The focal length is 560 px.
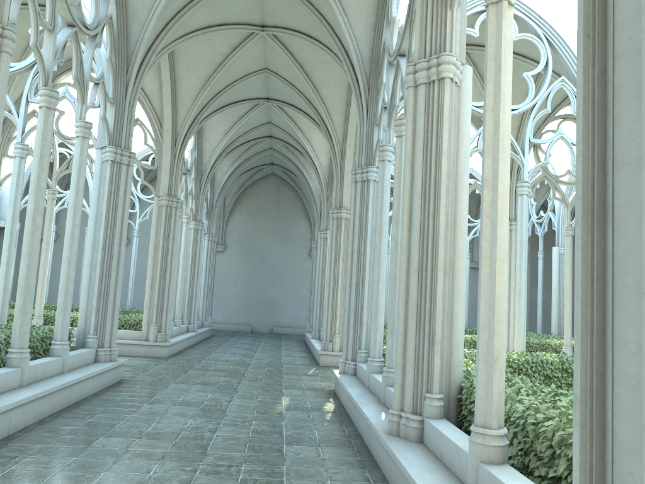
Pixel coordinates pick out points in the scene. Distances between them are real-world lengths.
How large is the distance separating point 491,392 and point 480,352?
0.89 feet

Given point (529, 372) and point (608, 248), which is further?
point (529, 372)

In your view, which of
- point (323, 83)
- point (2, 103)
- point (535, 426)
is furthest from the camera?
point (323, 83)

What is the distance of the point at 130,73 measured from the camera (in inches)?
395

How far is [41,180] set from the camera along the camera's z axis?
699cm

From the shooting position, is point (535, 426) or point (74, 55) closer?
point (535, 426)

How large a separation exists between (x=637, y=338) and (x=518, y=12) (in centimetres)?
1045

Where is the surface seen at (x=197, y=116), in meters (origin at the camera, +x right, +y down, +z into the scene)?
(-3.33, -3.35, 14.87)

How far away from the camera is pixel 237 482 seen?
4790 millimetres

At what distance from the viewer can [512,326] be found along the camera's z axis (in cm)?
1465

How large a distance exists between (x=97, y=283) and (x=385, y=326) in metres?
14.3

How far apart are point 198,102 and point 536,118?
818 cm

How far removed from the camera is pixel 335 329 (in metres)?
14.3

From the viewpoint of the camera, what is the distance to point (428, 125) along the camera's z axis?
5.55 meters

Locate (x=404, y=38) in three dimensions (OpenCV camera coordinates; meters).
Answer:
(1.14, -2.86, 7.83)

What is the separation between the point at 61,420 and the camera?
263 inches

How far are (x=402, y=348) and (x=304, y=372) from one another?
7448 mm

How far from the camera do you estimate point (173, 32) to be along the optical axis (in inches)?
424

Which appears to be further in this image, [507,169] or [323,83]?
[323,83]

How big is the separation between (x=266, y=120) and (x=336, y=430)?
14.3 m

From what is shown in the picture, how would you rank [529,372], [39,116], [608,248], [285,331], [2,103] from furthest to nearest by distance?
[285,331] → [529,372] → [39,116] → [2,103] → [608,248]

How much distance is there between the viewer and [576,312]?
2114 millimetres

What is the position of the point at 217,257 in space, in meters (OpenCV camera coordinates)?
(-5.09, 0.75, 27.09)
